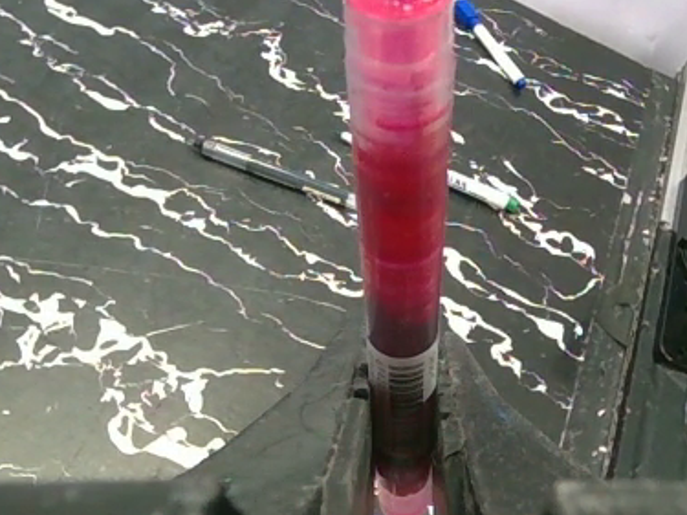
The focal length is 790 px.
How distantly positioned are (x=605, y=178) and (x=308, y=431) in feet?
1.80

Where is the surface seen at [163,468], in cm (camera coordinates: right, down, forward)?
(-8.3, 9.8, 37.9)

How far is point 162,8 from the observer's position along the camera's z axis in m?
0.58

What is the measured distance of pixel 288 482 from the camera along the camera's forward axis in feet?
0.26

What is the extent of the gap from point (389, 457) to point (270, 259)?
35.5 centimetres

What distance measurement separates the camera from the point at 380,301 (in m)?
0.10

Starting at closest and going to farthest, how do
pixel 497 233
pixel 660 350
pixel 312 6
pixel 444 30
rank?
pixel 444 30
pixel 660 350
pixel 497 233
pixel 312 6

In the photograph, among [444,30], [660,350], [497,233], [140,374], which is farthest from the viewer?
[497,233]

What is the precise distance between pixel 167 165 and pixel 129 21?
138 mm

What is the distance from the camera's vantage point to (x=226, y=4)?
1.989ft

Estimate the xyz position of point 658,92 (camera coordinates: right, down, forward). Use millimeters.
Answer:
(285, -150, 692)

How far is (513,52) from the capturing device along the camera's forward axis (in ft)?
2.19

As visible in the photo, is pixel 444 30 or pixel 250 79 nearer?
pixel 444 30

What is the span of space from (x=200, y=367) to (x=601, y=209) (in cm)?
32.0

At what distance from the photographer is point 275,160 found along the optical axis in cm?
51.9

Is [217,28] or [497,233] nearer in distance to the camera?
[497,233]

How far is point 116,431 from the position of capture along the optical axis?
1.258 ft

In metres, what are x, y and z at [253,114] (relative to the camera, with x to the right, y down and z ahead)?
(-0.059, -0.096, 0.539)

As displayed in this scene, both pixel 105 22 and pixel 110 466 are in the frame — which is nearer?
pixel 110 466

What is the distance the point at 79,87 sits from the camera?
1.687 feet

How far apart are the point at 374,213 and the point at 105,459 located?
0.33 metres

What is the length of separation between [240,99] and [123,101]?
0.249 feet

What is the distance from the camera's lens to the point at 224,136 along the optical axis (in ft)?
1.71
